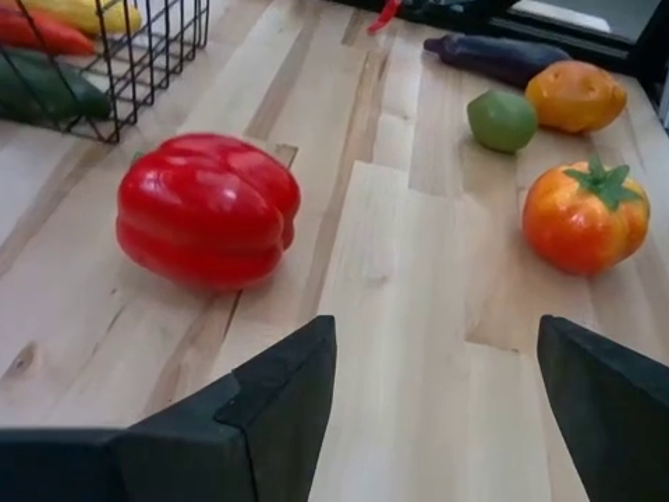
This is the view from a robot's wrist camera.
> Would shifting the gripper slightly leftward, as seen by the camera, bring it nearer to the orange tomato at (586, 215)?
no
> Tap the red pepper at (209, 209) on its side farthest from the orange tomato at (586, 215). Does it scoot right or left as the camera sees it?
right
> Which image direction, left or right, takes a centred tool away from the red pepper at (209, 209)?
right
